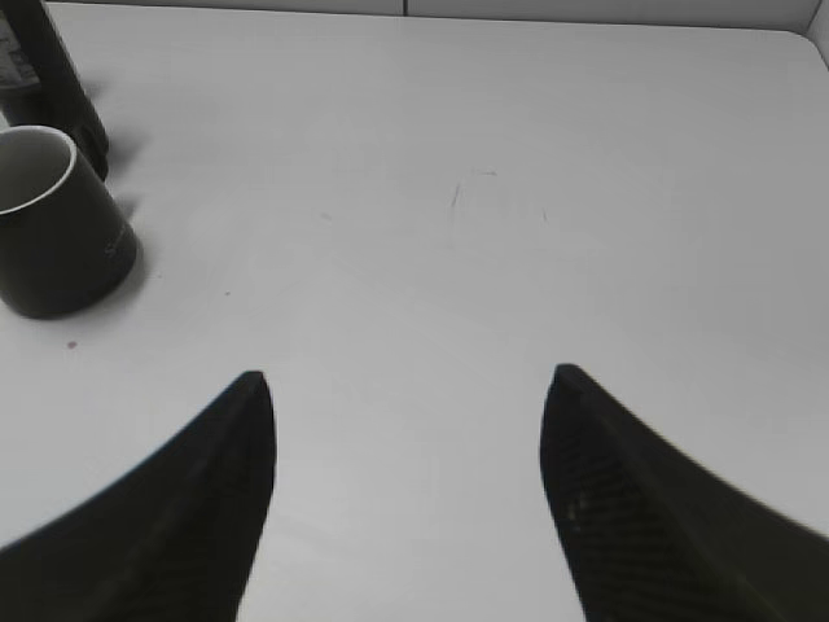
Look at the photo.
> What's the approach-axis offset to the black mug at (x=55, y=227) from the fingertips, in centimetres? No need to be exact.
25
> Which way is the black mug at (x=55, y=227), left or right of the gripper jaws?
left
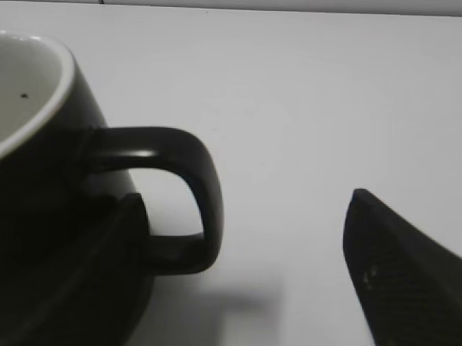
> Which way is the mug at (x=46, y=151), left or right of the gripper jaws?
left
